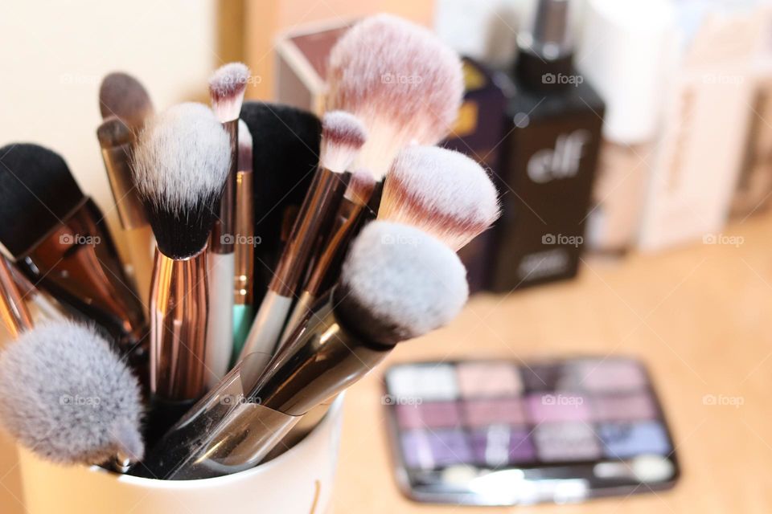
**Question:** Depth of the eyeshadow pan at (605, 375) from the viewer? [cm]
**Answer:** 65.6 centimeters

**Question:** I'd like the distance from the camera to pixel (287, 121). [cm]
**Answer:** 47.4 centimeters

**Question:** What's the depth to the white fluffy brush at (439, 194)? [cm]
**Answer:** 42.3 centimeters

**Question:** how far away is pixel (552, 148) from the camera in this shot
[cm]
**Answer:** 66.5 centimeters

